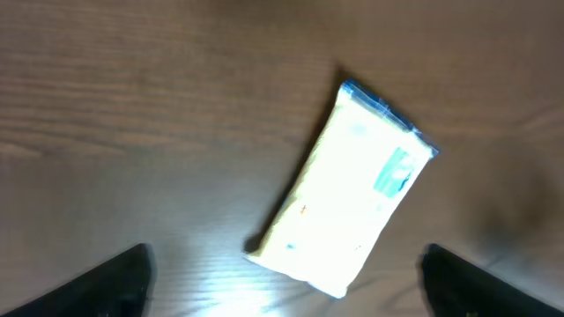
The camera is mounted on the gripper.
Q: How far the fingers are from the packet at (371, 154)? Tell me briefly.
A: 0.235 m in a straight line.
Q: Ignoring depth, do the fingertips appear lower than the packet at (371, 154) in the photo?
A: Yes.
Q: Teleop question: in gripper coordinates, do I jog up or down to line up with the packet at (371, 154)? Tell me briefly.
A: Move the gripper down.
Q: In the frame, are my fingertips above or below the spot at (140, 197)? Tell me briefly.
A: The fingertips appear below the spot at (140, 197) in the frame.
